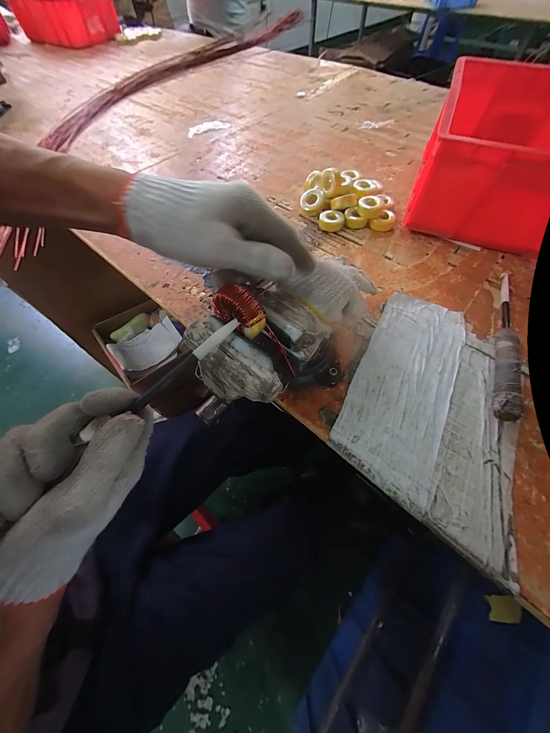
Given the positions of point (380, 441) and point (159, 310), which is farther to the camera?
point (159, 310)

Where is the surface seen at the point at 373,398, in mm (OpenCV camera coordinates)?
(128, 42, 339)

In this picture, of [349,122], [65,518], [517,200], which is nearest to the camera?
[65,518]

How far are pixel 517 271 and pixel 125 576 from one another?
30.73 inches

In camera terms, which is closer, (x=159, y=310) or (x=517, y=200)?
(x=517, y=200)

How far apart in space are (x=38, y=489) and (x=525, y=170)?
2.162 feet

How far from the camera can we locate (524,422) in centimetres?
32.1

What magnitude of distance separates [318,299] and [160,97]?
4.131 ft

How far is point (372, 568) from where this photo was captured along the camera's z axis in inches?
31.52

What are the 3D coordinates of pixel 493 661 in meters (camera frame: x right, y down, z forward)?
(0.282, 0.380, 0.336)

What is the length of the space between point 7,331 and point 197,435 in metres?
1.825

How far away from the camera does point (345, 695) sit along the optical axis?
0.556m

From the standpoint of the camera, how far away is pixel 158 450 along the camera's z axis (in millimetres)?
458

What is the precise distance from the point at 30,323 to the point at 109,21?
1.721 m

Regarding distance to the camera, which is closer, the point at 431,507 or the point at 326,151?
the point at 431,507

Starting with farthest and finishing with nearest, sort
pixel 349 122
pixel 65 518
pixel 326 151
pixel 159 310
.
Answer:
pixel 159 310, pixel 349 122, pixel 326 151, pixel 65 518

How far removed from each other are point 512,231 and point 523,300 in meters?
0.119

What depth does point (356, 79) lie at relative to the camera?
0.970 metres

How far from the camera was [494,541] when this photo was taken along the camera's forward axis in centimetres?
26.0

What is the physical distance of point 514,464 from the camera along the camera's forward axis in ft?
0.973

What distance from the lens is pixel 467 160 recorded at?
1.294 feet

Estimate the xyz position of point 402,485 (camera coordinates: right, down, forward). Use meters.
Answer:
(0.141, 0.131, 0.286)

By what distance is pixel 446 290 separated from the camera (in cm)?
43.5
